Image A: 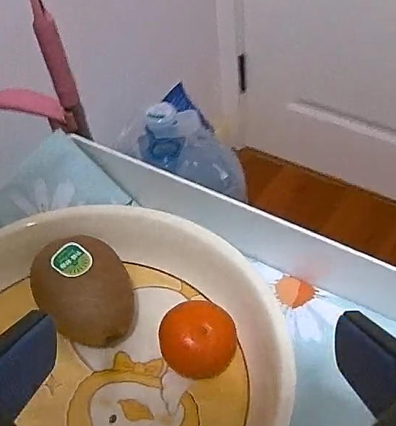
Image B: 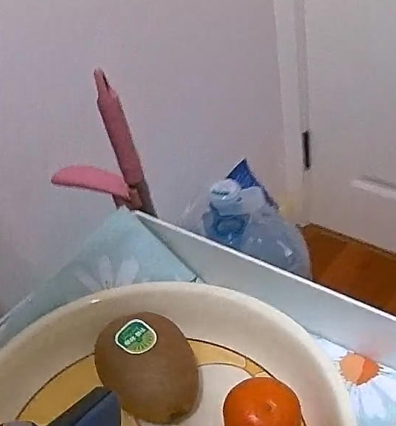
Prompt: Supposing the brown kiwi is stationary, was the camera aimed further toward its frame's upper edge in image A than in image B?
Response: no

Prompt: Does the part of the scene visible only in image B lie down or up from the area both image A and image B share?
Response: up

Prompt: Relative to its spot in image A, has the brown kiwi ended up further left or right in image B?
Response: right

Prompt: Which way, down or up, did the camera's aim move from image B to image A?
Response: down

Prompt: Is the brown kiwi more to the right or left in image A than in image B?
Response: left

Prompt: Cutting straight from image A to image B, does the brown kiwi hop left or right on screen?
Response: right

